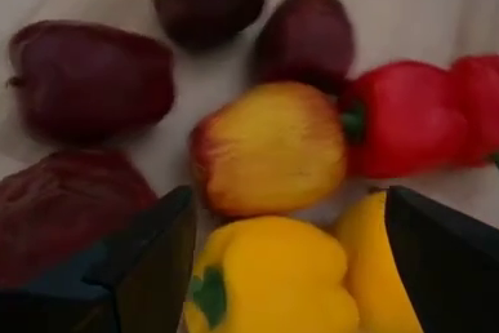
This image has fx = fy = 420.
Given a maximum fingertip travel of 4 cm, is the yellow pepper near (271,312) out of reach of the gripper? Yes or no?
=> Yes
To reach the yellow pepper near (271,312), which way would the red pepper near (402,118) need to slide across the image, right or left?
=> Left
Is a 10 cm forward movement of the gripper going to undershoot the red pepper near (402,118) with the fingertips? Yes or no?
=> Yes
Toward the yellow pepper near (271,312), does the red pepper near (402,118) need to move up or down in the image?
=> Down
